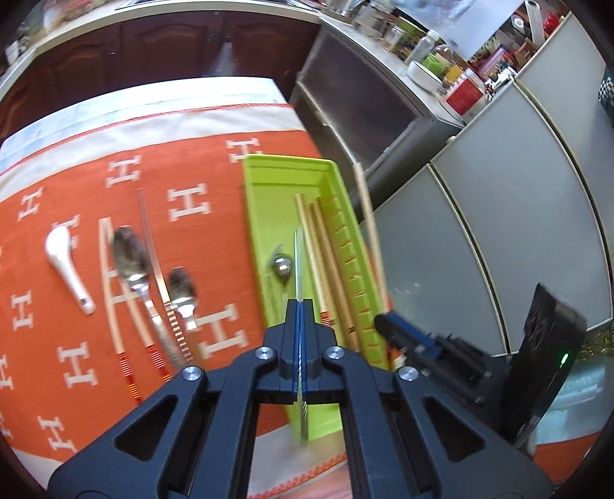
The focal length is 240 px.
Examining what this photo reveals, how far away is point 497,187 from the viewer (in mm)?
382

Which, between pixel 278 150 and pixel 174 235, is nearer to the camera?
pixel 174 235

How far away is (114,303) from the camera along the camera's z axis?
0.178m

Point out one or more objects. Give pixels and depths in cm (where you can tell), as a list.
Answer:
- green tray (264, 215): 28.1 cm
- orange cloth (77, 184)
- thin metal chopstick (296, 264)
- white ceramic spoon (65, 264)

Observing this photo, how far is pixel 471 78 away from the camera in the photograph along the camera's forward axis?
396mm

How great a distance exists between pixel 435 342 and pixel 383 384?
113 millimetres

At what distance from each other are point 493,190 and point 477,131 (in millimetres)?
142

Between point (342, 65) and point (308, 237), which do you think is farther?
point (342, 65)

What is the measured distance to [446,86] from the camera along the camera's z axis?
51.5 cm

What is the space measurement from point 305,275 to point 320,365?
0.193m

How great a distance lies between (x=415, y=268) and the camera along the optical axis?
2.110 ft

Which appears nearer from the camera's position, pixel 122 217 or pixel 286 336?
pixel 286 336

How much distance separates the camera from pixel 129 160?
0.797 feet

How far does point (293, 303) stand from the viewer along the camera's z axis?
112 mm

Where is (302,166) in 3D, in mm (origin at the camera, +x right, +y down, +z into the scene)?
(2, -96, 290)

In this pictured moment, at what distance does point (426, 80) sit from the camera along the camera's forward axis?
47.2cm

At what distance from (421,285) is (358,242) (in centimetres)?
49.2

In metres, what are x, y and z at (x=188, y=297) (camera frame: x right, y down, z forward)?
(-0.109, 0.055, 0.207)
